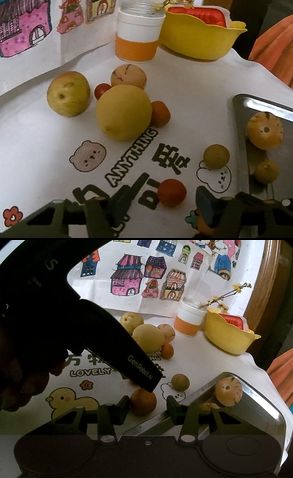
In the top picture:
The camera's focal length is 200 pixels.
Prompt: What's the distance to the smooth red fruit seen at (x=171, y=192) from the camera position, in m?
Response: 0.153 m

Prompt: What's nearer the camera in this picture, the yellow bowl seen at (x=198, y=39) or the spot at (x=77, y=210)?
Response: The spot at (x=77, y=210)

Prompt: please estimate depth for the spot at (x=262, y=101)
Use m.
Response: 0.293 m

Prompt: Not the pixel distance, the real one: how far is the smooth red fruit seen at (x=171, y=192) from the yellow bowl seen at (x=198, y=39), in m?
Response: 0.299 m

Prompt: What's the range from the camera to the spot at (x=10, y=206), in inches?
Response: 5.2 in

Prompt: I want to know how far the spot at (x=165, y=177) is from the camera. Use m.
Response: 0.182 m

